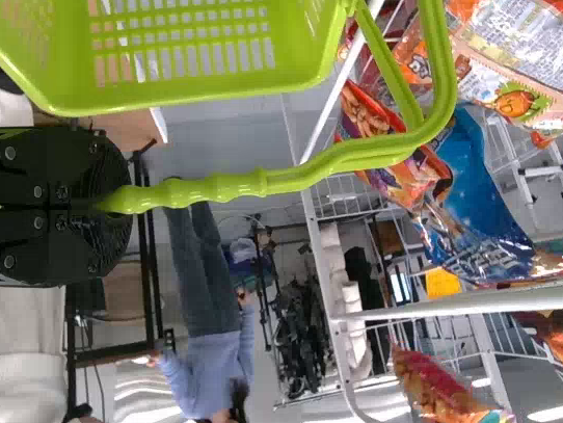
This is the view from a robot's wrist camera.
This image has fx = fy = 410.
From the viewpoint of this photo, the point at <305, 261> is 317.1 centimeters away.
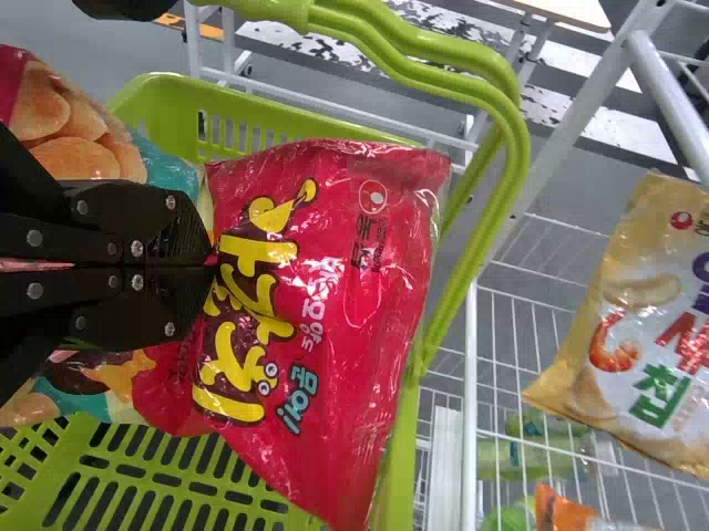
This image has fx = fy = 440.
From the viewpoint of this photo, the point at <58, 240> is 10.0 centimeters away.
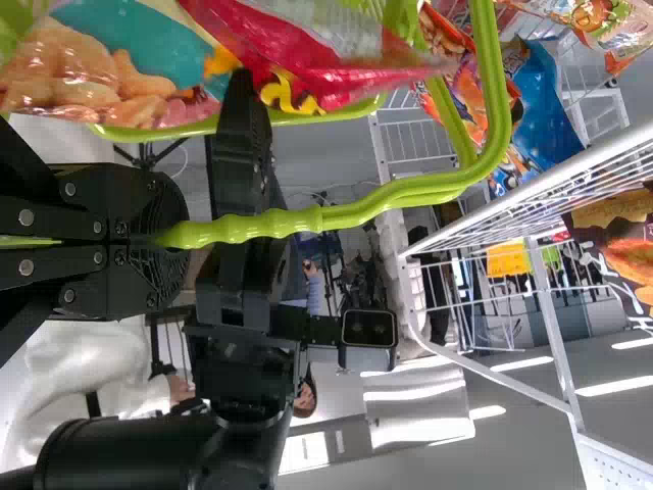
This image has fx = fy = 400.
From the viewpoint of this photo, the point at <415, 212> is 337.5 centimeters away.
